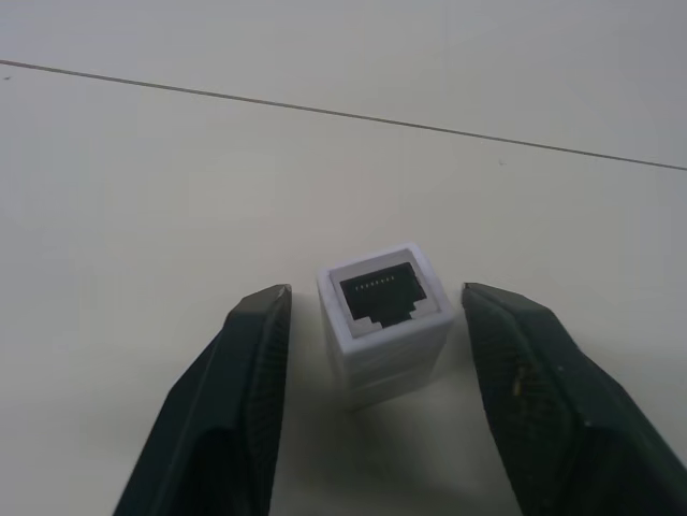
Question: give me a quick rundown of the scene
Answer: A small white block with a dark network-style socket on top sits on a pale, smooth surface. Two dark gripper fingers come in from the bottom of the frame, one on each side of it. A thin dark line crosses the surface behind it.

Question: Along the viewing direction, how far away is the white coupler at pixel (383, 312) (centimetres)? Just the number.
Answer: 8.7

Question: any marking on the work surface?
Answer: Yes, a thin dark line runs across the upper part, sloping down to the right.

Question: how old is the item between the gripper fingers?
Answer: Can't tell from a photo.

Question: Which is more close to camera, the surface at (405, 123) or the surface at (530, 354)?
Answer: surface at (530, 354)

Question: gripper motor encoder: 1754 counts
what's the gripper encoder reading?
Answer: The gripper motor encoder reads 1754 counts.

